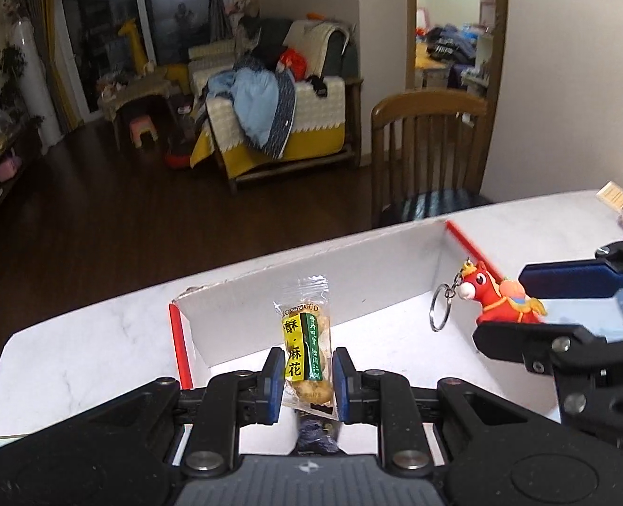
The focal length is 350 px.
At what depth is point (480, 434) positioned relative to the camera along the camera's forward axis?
0.208 feet

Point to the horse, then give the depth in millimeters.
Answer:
(498,295), 153 millimeters

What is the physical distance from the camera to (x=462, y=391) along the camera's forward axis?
0.288 ft

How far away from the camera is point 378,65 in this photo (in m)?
1.759

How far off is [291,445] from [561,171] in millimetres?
976

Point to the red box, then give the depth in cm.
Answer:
(180, 335), 25.8 cm

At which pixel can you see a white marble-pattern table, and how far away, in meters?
(76, 354), 0.363 meters

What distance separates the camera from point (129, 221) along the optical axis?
6.111 feet

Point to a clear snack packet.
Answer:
[305,342]

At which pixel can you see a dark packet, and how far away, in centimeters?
[316, 439], 25.3 centimeters

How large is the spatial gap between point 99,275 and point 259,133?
3.447 ft

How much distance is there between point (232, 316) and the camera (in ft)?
1.030

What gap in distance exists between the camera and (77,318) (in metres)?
0.407

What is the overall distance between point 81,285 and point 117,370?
4.833 feet

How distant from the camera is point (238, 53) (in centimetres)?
312.4

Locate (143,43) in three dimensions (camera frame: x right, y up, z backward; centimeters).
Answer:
(-203.4, 260.6, -340.5)

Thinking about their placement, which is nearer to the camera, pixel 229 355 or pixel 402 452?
pixel 402 452

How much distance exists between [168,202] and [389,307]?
1850 mm

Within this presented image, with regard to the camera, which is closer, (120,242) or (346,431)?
(346,431)

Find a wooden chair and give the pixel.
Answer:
[430,151]

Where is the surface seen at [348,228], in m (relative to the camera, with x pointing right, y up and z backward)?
(0.171, 0.114, -1.645)

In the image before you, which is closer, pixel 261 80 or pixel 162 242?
pixel 261 80

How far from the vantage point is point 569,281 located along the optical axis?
5.23 inches
